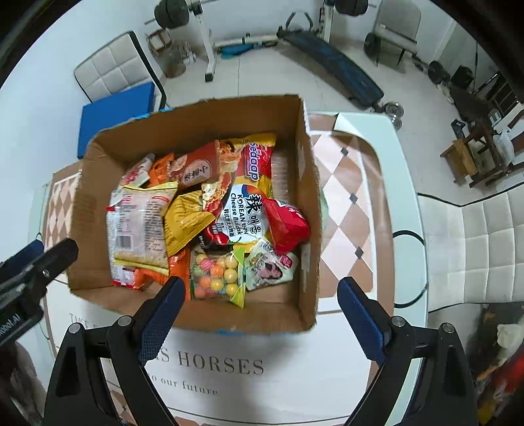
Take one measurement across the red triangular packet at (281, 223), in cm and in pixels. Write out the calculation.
True size ~ 3.9 cm
Opposite edges: (268, 227), (304, 217)
Size in pixels = sqrt((304 - 268)**2 + (227 - 217)**2) = 37 px
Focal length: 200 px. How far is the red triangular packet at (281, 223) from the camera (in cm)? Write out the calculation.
Distance from the camera = focal length * true size / size in pixels = 200 * 3.9 / 37 = 21.1 cm
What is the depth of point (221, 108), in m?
0.21
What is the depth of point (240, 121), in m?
0.23
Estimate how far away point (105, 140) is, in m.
0.22
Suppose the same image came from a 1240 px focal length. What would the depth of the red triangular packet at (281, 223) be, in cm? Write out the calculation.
Distance from the camera = focal length * true size / size in pixels = 1240 * 3.9 / 37 = 130.7 cm
